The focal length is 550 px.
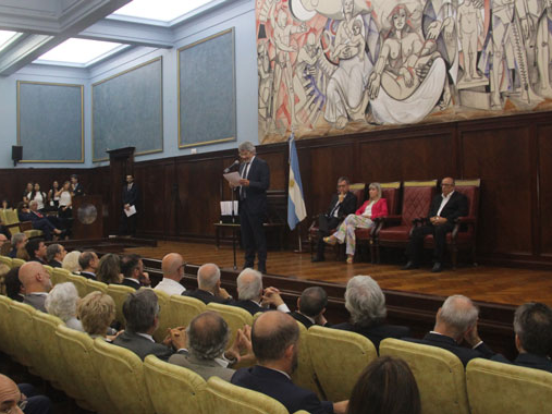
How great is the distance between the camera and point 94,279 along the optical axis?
4571 mm

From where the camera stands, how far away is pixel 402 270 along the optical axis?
19.0ft

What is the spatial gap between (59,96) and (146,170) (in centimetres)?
410

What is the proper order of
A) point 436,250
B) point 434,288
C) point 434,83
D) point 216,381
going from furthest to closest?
point 434,83 > point 436,250 > point 434,288 > point 216,381

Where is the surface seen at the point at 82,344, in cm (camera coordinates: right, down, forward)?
(-92, 65, 256)

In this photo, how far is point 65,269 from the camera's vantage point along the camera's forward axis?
15.7 feet

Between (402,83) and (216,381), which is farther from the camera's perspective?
(402,83)

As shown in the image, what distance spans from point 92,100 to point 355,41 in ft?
30.9

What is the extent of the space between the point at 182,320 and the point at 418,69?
502cm

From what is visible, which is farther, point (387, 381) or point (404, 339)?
point (404, 339)

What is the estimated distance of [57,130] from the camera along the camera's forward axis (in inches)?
577

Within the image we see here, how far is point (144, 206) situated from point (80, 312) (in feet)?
33.3

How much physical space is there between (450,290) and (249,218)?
2202mm

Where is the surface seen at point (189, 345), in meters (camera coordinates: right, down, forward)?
(-0.36, 0.58, 2.27)

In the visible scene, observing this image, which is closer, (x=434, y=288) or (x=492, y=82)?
(x=434, y=288)

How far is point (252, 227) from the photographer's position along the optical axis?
19.0 ft

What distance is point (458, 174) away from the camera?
6673 millimetres

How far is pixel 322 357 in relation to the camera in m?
2.46

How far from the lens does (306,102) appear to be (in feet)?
28.1

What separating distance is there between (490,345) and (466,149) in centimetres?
348

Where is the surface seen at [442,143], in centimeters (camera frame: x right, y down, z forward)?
(206, -79, 682)

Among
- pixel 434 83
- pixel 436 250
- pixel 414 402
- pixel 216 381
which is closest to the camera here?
pixel 414 402

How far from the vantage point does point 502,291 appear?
4422 millimetres
